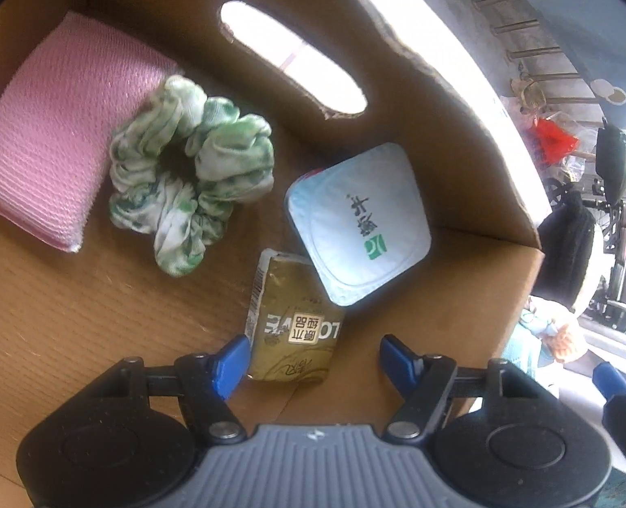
Question: What margin of depth does the gold packet at (292, 331) have over the scrunchie at (189, 173)?
Answer: Roughly 0.035 m.

Question: What margin of depth does pixel (452, 297) have over the cardboard box at (454, 127)?
Answer: Roughly 0.056 m.

Question: What margin of depth does pixel (224, 171) have over pixel (260, 480)?
Answer: Roughly 0.097 m.

Question: What margin of depth does pixel (523, 51) have over pixel (357, 372)?
Answer: Roughly 0.722 m.

Question: What margin of depth does pixel (89, 233) have over pixel (406, 77)?
Answer: Roughly 0.047 m.

Question: How far from the scrunchie at (189, 173) is the cardboard box at (454, 127)?
Answer: Roughly 0.124 m.

